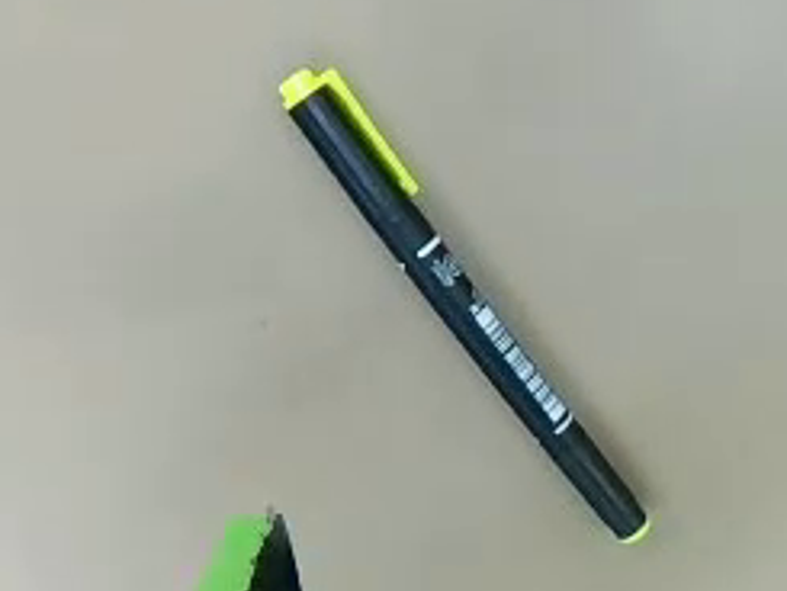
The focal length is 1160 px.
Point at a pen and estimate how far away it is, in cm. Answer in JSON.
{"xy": [322, 104], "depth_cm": 24.8}
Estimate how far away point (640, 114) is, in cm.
25.4
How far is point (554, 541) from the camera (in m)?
0.274
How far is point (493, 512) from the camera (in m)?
0.273
